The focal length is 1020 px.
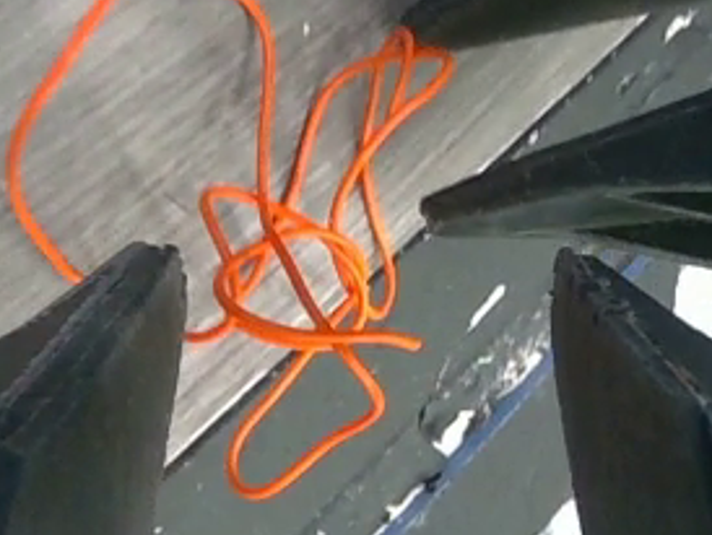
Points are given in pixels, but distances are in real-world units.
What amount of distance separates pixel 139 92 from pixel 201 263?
37 millimetres

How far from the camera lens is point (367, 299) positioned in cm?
22.2

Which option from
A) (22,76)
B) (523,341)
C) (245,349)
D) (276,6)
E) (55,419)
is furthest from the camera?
(523,341)

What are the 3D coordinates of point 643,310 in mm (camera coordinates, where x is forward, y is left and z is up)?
(113, -32, -5)

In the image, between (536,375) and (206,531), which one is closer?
(206,531)

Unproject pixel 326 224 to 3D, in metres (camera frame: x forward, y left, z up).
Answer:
(0.214, 0.006, 0.009)

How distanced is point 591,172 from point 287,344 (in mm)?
70

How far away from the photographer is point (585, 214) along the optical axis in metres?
0.186

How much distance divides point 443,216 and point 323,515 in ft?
0.279

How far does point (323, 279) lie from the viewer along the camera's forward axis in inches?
8.63

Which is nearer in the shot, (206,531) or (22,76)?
(22,76)

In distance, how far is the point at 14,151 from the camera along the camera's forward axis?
0.169m

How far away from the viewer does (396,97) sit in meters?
0.214

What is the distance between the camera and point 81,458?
0.328 ft

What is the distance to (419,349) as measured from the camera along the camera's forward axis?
0.243 meters

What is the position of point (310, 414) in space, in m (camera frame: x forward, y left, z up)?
(0.229, 0.010, -0.031)

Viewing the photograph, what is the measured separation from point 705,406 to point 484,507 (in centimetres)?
19.3

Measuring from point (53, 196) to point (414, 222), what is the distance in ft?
0.279

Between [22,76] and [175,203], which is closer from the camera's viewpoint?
[22,76]

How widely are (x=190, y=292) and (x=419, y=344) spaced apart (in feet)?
0.210

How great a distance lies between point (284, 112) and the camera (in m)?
0.200

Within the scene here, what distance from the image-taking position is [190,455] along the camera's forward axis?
0.213 metres

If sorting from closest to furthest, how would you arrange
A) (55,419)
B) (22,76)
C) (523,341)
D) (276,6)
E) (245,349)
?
(55,419) → (22,76) → (276,6) → (245,349) → (523,341)
